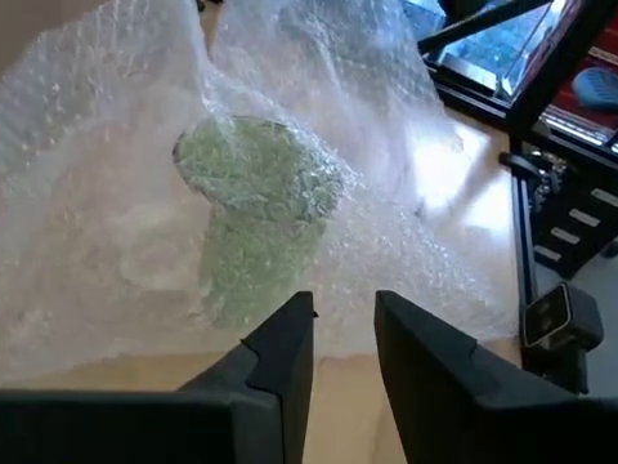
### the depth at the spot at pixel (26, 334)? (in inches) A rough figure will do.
9 in

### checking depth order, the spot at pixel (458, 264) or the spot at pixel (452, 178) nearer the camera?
the spot at pixel (458, 264)

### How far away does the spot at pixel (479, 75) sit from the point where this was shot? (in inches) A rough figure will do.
29 in

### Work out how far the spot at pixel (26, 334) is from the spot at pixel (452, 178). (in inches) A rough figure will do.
18 in

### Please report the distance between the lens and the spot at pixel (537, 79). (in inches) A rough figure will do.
25 in

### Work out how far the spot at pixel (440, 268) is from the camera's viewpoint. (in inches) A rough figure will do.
15 in

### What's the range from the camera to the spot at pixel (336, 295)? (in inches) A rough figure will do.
12 in

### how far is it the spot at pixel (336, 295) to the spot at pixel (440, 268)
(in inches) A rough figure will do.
5 in

